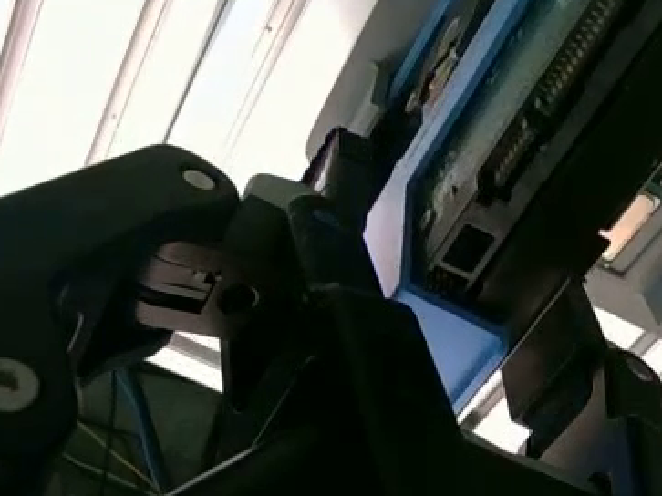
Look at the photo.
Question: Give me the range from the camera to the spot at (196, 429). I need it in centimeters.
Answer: 147.5 centimeters or so.

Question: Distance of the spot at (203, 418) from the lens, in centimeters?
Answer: The camera is 145.8 centimeters from the spot at (203, 418).

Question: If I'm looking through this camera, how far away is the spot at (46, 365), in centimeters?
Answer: 7.2 centimeters, roughly.

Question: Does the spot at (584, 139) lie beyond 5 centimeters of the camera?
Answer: Yes.

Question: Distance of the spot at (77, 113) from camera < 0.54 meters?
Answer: Yes.

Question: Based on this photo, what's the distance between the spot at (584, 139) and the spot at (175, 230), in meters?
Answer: ~0.060 meters

